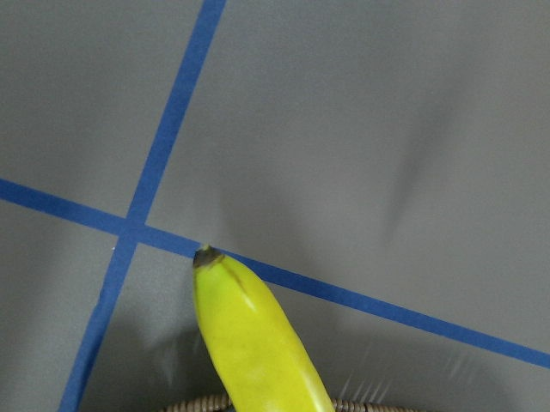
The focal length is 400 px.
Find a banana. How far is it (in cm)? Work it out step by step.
Location: (268, 373)
Opposite edges: (211, 357), (287, 319)
Span in pixels = √((287 − 211)² + (357 − 319)²) = 85 px
Physical span ≈ 3.6 cm
Depth = focal length × physical span ÷ span in pixels = 400 × 3.6 ÷ 85 = 16.9 cm
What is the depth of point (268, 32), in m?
0.202
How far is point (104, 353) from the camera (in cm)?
21.9
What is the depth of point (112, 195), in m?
0.203
